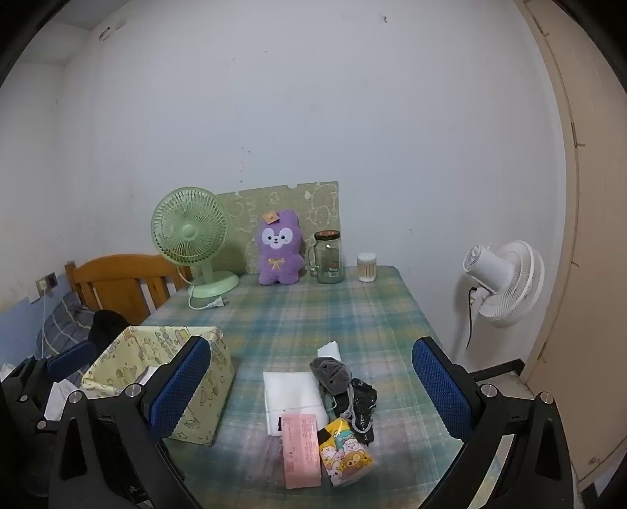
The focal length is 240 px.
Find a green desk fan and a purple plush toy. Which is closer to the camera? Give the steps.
Green desk fan: at (190, 225), depth ≈ 55.6 cm
Purple plush toy: at (279, 262), depth ≈ 68.8 cm
Depths: 55.6 < 68.8
Closer to the camera: green desk fan
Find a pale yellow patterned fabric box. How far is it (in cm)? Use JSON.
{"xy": [138, 349], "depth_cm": 34.2}
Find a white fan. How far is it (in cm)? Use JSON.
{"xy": [510, 274], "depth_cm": 54.6}
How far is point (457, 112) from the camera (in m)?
0.576
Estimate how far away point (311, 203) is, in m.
0.732
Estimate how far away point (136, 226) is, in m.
0.780
